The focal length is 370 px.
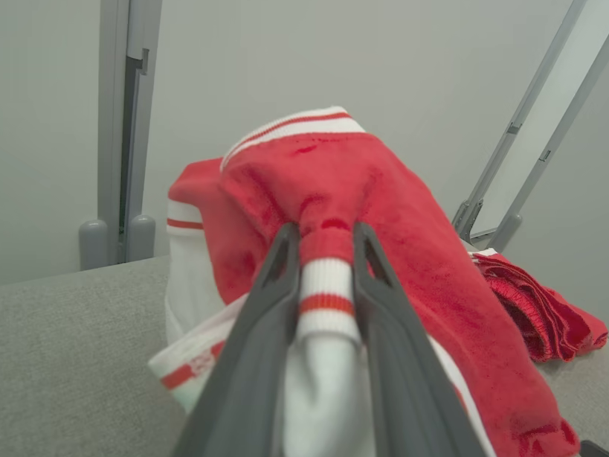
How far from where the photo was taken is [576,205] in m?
0.834

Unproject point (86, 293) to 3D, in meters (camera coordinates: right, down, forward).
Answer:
(-0.170, 0.051, 0.299)

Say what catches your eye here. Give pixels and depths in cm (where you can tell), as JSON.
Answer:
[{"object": "garment", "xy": [381, 197]}, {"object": "worktop", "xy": [8, 368], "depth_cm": 23.0}]

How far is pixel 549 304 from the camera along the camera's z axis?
0.372 metres

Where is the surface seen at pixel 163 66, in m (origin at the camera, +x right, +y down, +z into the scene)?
(-0.192, -0.221, 0.500)

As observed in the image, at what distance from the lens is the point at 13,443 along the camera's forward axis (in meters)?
0.196

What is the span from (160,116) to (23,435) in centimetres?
43.7

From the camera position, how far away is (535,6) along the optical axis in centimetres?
75.0

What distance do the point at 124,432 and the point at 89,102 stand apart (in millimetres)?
423

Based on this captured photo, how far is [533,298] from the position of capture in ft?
1.224

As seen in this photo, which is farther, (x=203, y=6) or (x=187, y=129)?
(x=187, y=129)

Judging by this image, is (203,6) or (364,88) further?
(364,88)

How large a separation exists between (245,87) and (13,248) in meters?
0.406

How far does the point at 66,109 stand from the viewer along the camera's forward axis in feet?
1.547

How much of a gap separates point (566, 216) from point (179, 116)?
905 mm

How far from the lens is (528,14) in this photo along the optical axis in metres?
0.756

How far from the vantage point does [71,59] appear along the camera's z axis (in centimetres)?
44.3

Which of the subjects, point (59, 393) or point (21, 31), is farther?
point (21, 31)
